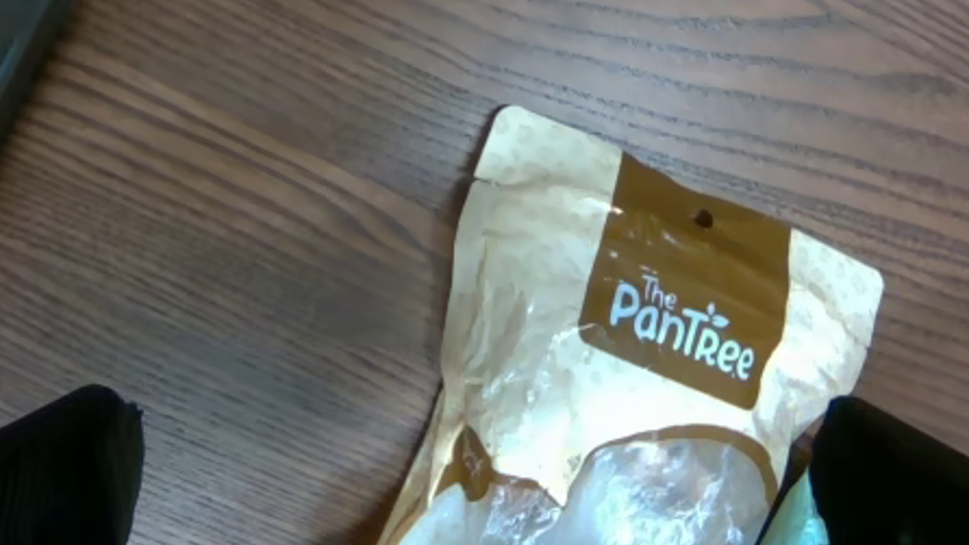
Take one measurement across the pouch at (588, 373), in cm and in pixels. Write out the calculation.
Real size ≈ 12.5 cm
Endpoints: (444, 336), (801, 430)
Size in pixels = sqrt((801 - 444)^2 + (430 - 336)^2) = 369 px
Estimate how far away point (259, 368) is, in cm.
23.5
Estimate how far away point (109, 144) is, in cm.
22.5
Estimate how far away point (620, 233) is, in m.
0.22
